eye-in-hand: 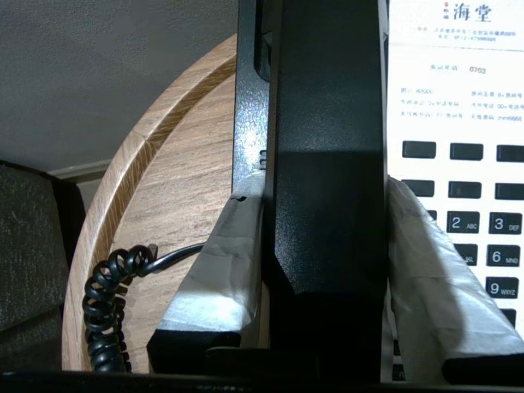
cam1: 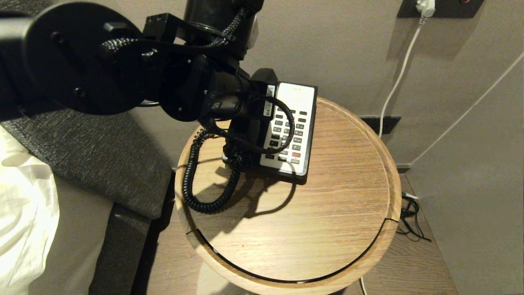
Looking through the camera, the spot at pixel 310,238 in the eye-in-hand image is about nine centimetres away.
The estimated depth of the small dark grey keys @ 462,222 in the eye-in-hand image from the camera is sixteen centimetres.
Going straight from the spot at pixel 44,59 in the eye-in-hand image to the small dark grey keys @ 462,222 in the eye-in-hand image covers forty centimetres.
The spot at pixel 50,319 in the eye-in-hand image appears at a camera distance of sixty-six centimetres.
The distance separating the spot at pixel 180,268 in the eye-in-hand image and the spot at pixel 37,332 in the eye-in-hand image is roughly fifty-six centimetres.
